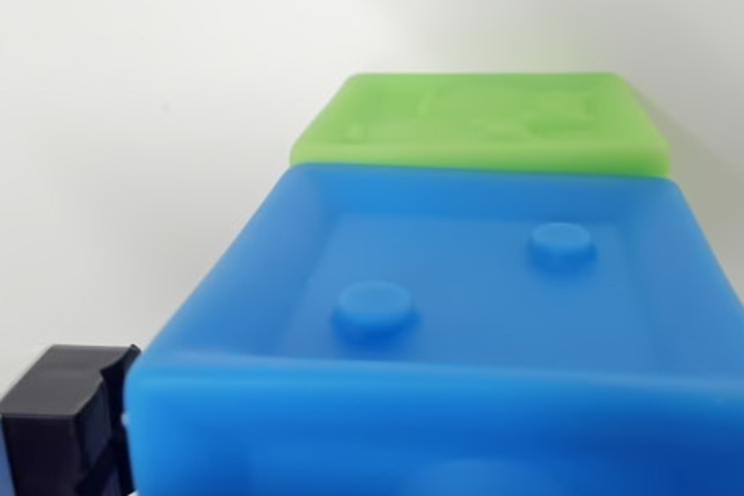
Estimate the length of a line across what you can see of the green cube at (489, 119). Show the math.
Real size ≈ 5.3 cm
Edges: (320, 114), (652, 125)
Size in the image = √((652 − 320)² + (125 − 114)²) = 332 px
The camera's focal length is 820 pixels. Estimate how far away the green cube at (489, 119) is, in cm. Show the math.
Distance from the camera = focal length × real size ÷ size in the image = 820 × 5.3 ÷ 332 = 13.1 cm
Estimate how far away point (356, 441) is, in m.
0.069
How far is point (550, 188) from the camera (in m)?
0.108
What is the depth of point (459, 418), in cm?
6.8
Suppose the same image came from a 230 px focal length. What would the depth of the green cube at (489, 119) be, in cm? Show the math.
Distance from the camera = focal length × real size ÷ size in the image = 230 × 5.3 ÷ 332 = 3.7 cm
